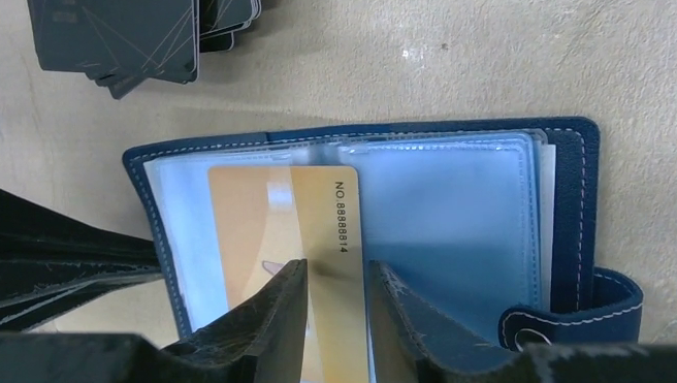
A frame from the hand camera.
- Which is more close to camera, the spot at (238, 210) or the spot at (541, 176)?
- The spot at (541, 176)
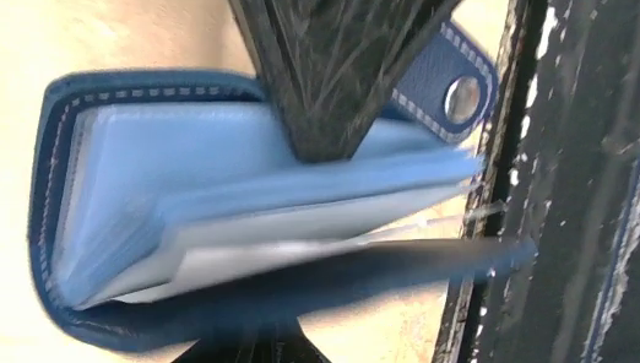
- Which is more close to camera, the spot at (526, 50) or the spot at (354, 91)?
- The spot at (354, 91)
